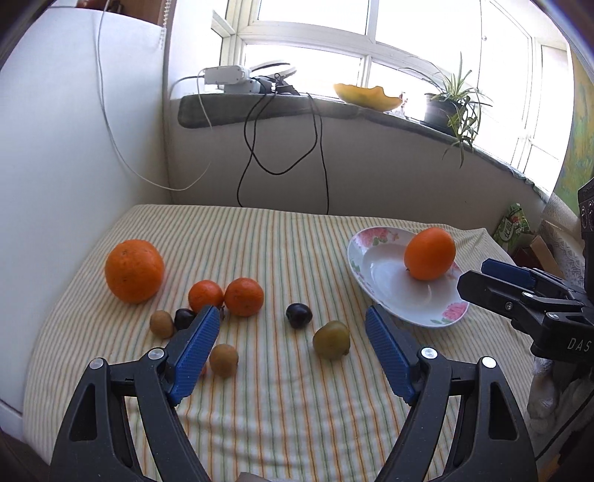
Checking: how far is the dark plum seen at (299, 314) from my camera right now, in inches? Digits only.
8.0
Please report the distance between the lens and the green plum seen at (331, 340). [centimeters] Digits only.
17.5
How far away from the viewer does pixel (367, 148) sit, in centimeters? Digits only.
48.9
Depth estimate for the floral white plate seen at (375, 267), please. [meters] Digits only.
0.278
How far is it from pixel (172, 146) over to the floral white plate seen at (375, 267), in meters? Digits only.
0.510
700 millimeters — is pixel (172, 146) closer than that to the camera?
yes
